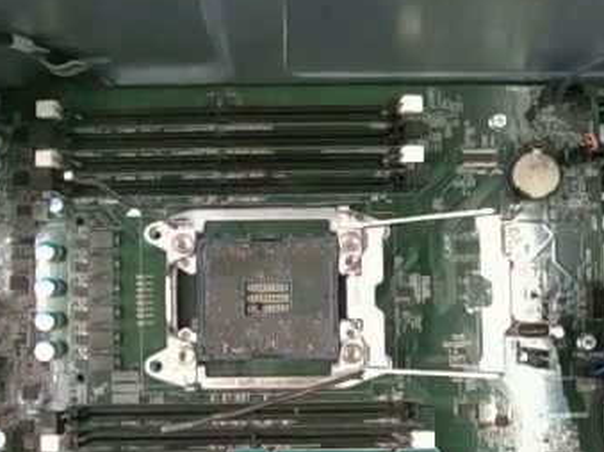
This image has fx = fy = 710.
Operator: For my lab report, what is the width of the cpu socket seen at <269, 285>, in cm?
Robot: 8.7
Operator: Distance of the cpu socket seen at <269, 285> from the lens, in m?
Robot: 0.297
